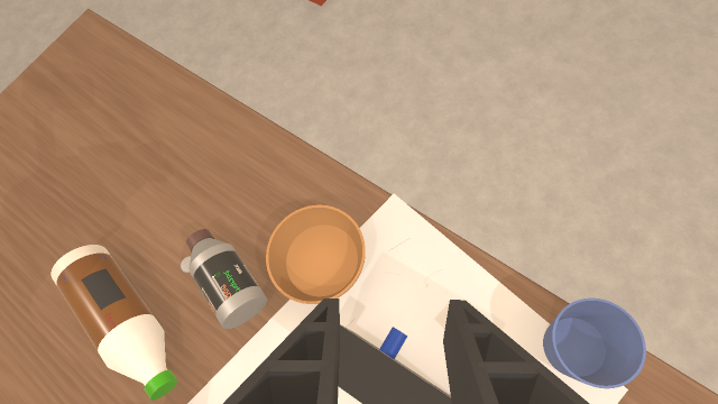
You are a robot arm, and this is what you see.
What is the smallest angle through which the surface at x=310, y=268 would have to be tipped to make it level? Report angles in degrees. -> 0
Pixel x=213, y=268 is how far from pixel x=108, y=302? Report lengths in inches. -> 4.7
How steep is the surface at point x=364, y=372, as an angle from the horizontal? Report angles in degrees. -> 0
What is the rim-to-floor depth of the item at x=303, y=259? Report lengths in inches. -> 1.3
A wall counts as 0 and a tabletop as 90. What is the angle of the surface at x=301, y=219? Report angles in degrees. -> 17
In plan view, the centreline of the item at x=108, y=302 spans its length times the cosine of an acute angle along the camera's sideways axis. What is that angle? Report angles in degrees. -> 46
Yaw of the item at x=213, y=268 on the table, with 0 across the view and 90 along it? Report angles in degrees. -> 53
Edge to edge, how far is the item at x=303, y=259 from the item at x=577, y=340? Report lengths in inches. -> 7.6
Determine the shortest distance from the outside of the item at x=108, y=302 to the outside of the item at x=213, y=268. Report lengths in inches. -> 2.3
